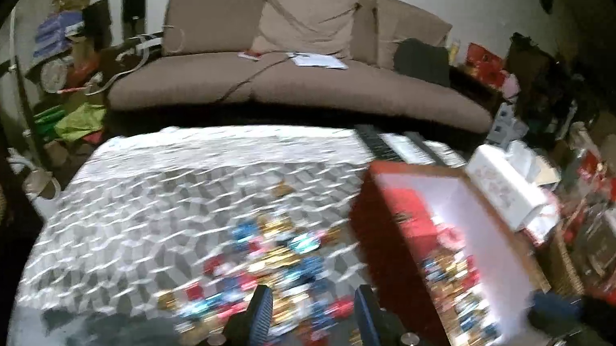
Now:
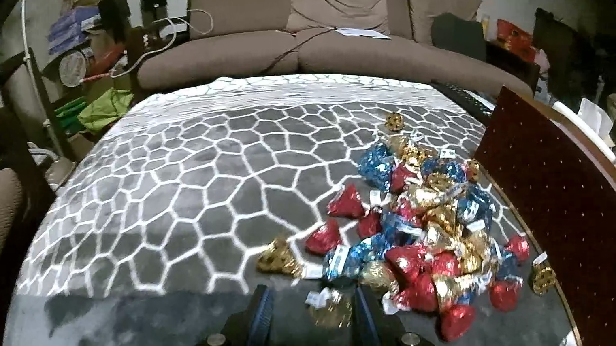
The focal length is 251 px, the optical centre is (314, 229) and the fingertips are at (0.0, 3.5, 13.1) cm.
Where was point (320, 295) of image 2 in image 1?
[182, 326]
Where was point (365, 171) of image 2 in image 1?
[236, 240]
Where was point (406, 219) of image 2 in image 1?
[241, 283]
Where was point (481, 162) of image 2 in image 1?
[351, 224]
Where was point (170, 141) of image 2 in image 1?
[119, 198]
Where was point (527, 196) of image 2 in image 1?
[374, 260]
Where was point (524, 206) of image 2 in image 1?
[373, 265]
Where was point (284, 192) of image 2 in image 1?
[179, 255]
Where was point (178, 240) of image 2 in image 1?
[118, 283]
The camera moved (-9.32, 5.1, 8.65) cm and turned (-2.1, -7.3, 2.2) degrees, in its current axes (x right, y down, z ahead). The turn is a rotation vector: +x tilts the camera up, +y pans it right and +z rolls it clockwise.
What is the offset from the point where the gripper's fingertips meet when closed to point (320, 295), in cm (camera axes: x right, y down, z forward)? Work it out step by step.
Same point in image 1: (182, 326)
Lens distortion: too large to triangulate
Estimated depth ≈ 11.8 cm
Right of the camera = (x - centre x) * depth / focal length = (320 - 314) * 11.8 / 251 = 0.3 cm
Down from the camera = (y - centre y) * depth / focal length = (295 - 229) * 11.8 / 251 = 3.1 cm
From the fingertips = (right, down, depth) - fingertips = (0.3, 3.1, 11.8) - (0.0, 3.5, 13.1) = (0.3, -0.4, -1.3) cm
Between the fingers? yes
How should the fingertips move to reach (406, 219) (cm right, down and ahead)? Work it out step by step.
Same point in image 1: (241, 283)
Lens distortion: too large to triangulate
Estimated depth ≈ 13.7 cm
Right of the camera ≈ 5.3 cm
Down from the camera ≈ -0.6 cm
From the fingertips = (right, down, depth) - fingertips = (5.3, -0.6, 13.7) - (0.0, 3.5, 13.1) = (5.3, -4.1, 0.6) cm
Between the fingers? no
